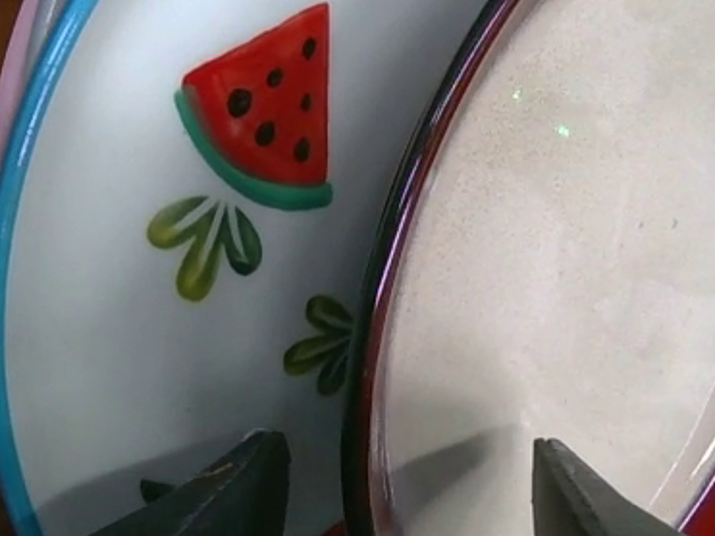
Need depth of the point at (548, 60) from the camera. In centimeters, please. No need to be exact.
It's roughly 15 cm from the lens.
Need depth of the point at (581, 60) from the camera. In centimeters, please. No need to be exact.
It's roughly 16 cm from the lens.
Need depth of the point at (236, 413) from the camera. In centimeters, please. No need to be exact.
It's roughly 14 cm from the lens.
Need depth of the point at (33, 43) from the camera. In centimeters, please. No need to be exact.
It's roughly 10 cm from the lens.
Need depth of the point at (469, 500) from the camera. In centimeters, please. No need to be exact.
It's roughly 16 cm from the lens.
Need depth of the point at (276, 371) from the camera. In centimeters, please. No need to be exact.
It's roughly 14 cm from the lens.
